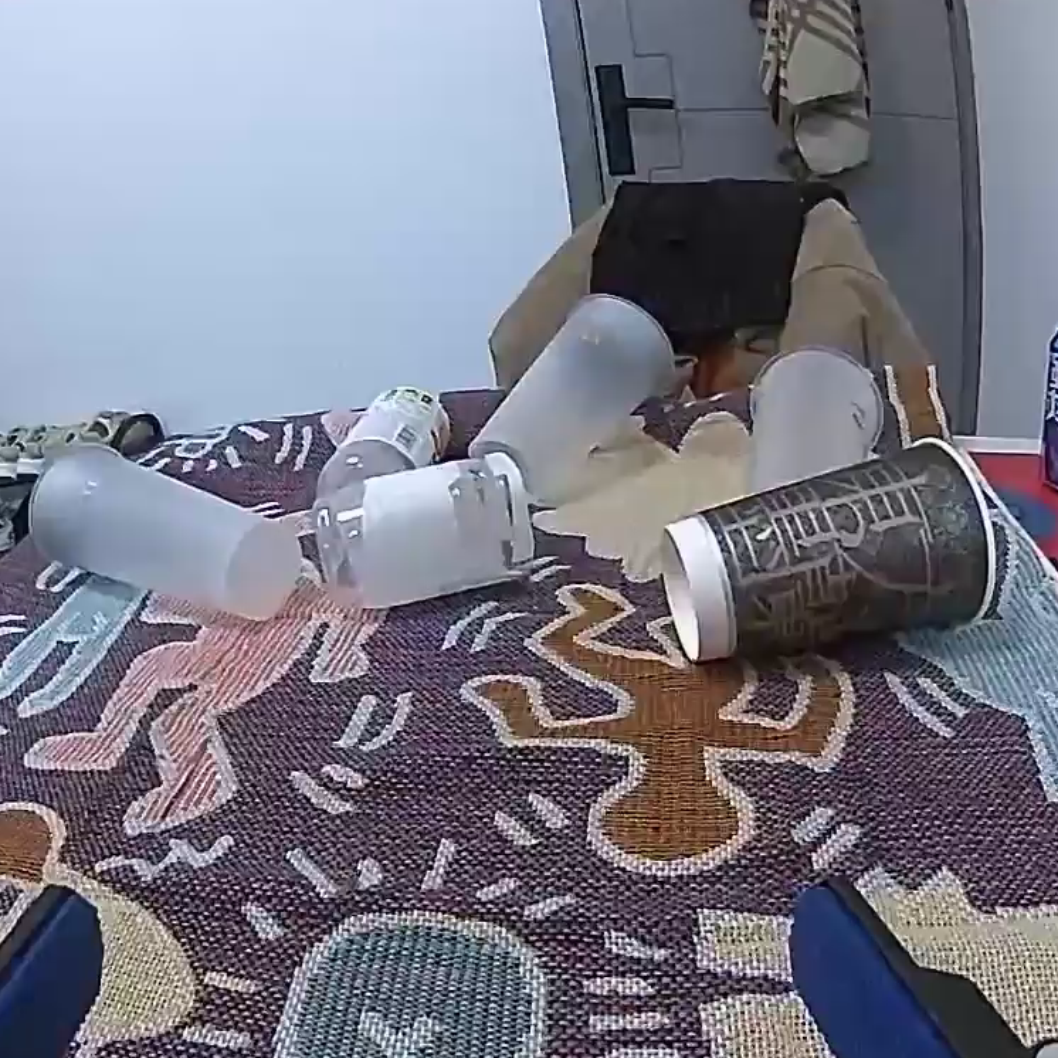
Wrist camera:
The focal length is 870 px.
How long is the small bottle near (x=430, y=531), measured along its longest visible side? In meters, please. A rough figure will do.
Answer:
It's about 0.11 meters long.
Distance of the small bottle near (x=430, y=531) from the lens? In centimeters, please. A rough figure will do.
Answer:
The camera is 43 centimeters from the small bottle near (x=430, y=531).
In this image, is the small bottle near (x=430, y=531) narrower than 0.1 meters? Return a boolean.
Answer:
True
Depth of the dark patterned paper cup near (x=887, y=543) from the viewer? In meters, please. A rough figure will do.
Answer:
I'd estimate 0.32 meters.
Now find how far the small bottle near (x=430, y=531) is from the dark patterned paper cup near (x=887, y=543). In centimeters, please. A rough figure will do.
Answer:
Around 22 centimeters.
